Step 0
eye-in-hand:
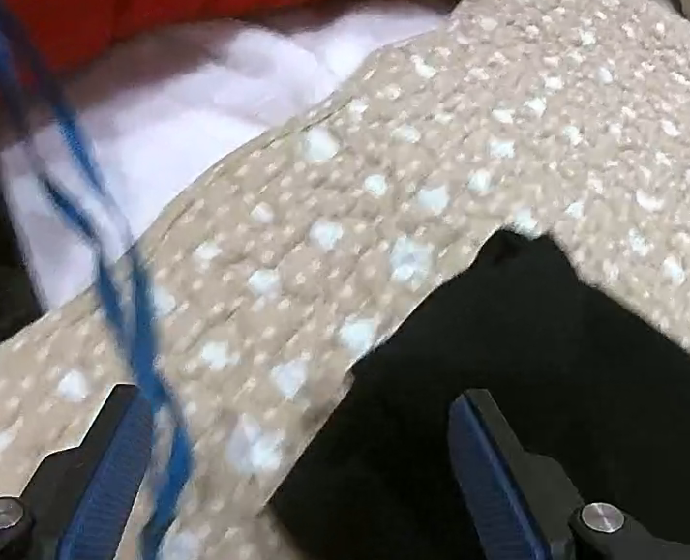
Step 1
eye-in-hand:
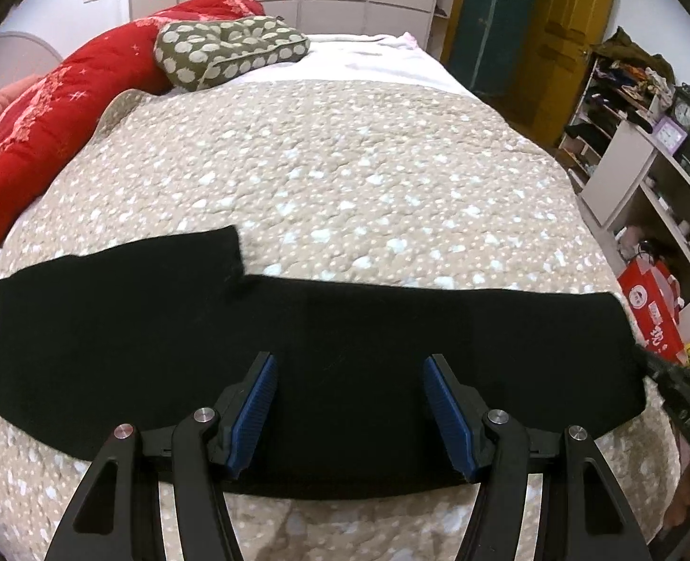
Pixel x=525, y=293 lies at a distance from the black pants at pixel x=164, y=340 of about 239mm.
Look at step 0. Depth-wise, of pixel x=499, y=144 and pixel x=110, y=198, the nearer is pixel x=110, y=198.
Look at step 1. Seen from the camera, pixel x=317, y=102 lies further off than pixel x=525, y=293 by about 204mm.
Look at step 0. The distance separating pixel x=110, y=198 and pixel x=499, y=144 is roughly 181mm.
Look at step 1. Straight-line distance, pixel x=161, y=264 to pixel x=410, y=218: 198mm.
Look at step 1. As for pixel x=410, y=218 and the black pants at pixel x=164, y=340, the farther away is pixel x=410, y=218.
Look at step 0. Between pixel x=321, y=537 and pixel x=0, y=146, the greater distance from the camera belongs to pixel x=0, y=146.
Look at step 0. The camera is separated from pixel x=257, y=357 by 191mm.
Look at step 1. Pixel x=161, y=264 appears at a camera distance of 169mm.
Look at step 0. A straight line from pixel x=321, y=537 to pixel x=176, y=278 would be 97mm long.
